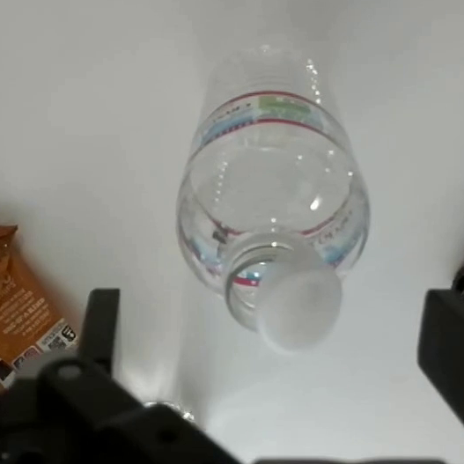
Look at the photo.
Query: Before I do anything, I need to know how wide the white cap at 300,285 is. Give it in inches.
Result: Approximately 0.9in.
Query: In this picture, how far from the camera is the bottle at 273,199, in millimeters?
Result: 192mm or so.
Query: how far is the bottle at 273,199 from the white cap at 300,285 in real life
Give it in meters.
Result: Around 0.037m.
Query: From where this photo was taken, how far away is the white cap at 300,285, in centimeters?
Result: Looks like 16.4cm.
